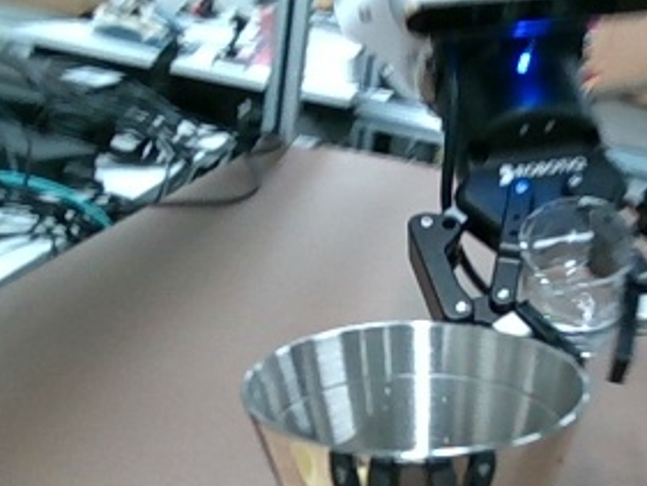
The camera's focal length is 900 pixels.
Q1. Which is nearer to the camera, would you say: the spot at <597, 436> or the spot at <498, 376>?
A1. The spot at <498, 376> is nearer the lens.

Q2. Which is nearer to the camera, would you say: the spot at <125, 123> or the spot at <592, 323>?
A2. The spot at <592, 323> is nearer the lens.

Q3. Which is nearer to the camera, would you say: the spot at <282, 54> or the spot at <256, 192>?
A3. The spot at <256, 192> is nearer the lens.

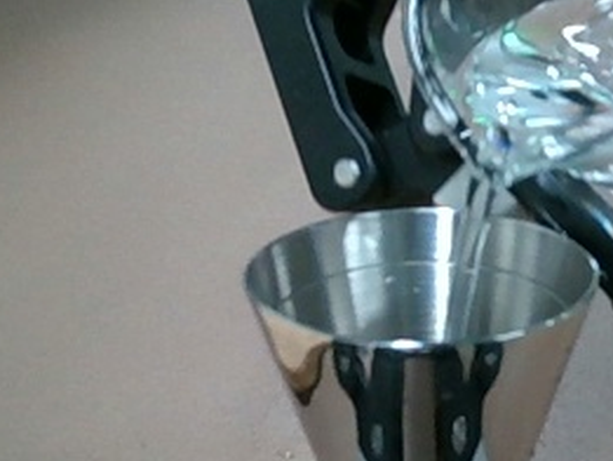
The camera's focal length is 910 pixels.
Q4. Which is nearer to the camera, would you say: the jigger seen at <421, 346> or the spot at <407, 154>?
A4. The jigger seen at <421, 346> is nearer the lens.

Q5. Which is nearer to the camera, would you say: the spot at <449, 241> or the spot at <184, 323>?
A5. The spot at <449, 241> is nearer the lens.

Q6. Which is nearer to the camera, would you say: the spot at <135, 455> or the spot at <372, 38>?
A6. The spot at <372, 38> is nearer the lens.

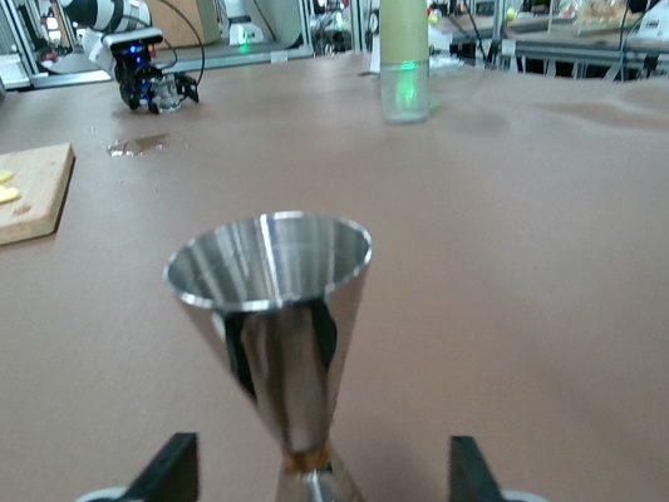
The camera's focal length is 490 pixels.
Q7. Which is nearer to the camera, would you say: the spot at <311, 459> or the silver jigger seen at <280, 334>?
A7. The silver jigger seen at <280, 334> is nearer the lens.

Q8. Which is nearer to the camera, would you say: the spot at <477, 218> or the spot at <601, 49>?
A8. The spot at <477, 218> is nearer the lens.

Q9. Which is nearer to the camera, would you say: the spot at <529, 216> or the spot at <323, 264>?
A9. The spot at <323, 264> is nearer the lens.

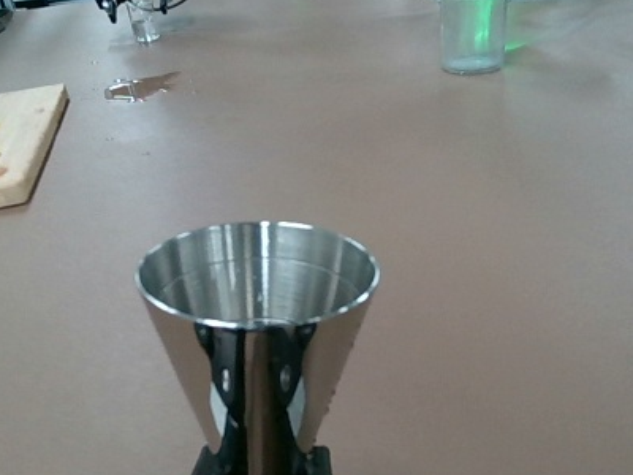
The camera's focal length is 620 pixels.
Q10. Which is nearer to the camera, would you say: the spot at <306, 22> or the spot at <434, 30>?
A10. The spot at <434, 30> is nearer the lens.

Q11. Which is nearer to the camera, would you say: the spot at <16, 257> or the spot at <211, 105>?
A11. The spot at <16, 257> is nearer the lens.

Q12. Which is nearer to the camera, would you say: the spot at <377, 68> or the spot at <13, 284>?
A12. The spot at <13, 284> is nearer the lens.

